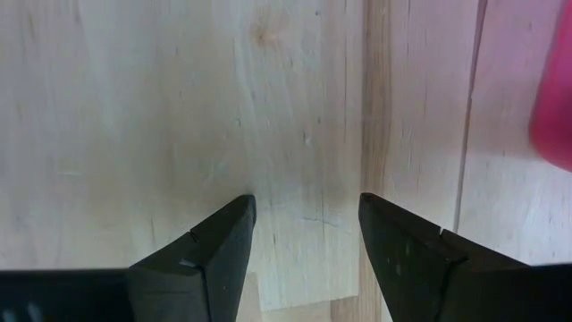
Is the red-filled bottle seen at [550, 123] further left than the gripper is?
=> no
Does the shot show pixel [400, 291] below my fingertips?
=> yes
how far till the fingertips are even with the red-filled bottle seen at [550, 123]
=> 16 millimetres
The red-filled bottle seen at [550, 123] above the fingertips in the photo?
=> yes
